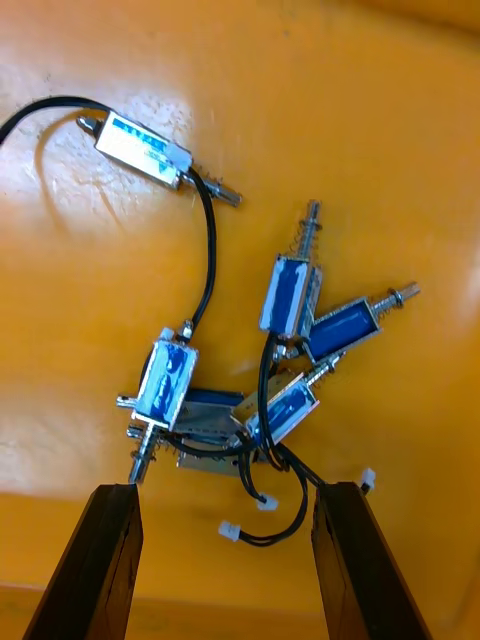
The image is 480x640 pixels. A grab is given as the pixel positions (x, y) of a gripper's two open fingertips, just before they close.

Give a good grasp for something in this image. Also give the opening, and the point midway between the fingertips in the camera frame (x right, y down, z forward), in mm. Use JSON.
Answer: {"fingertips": [[131, 321], [331, 405]], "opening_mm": 89, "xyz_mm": [2, 22, 157]}

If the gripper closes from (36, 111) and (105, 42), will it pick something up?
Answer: No

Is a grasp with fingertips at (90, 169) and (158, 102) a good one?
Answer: Yes

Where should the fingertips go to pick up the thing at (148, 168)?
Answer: [[131, 211], [201, 128]]

